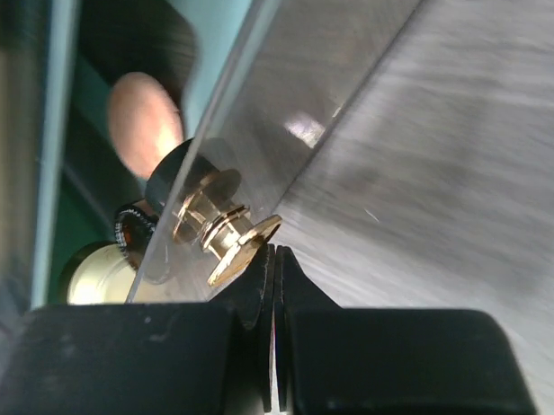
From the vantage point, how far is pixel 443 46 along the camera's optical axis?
0.113 meters

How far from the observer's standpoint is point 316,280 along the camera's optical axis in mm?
176

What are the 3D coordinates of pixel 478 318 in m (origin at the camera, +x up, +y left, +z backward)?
(-0.011, -0.020, -0.034)

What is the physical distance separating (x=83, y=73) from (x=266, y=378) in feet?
0.799

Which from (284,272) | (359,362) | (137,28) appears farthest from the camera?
(137,28)

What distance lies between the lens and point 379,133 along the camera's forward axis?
13.4cm

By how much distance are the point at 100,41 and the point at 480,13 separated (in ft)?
0.673

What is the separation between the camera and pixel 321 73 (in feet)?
0.447

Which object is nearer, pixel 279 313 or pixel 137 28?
pixel 279 313

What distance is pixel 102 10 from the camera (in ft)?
0.668

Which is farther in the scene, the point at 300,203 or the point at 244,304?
the point at 300,203

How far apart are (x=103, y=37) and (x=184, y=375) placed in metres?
0.234

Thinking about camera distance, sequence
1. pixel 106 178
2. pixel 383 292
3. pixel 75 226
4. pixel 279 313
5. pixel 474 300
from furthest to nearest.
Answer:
pixel 75 226, pixel 106 178, pixel 383 292, pixel 474 300, pixel 279 313

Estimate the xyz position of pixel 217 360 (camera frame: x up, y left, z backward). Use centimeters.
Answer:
(-1.5, 0.6, -3.4)

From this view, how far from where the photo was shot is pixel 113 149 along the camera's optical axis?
24.3cm

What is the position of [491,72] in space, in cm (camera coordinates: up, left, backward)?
(4.2, -6.7, -10.7)

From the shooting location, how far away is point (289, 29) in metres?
0.134

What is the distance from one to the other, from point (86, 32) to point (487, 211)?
242 mm

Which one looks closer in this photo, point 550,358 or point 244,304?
point 244,304

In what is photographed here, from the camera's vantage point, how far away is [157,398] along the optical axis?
0.096 feet

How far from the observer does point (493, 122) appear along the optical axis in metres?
0.111

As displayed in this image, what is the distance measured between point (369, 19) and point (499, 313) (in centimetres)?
11.7

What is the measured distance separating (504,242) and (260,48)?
116 millimetres
